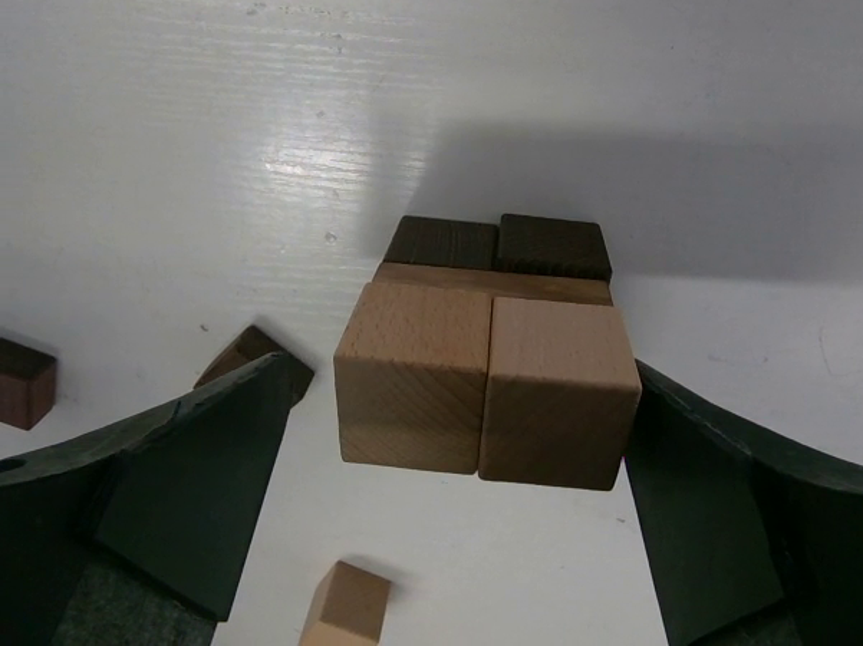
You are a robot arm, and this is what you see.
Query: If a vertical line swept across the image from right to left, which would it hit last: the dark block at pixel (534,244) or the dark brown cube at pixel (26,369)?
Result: the dark brown cube
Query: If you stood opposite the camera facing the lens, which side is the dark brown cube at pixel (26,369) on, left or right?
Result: right
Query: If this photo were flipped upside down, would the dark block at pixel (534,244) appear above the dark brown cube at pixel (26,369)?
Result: no
